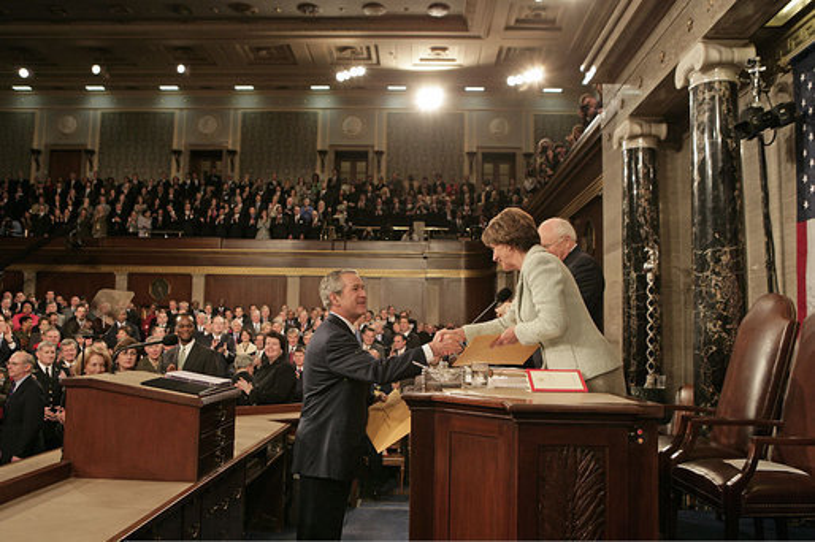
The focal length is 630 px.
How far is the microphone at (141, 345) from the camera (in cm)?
251.4
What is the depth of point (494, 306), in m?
2.943
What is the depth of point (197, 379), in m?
2.727
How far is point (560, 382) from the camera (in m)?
2.033
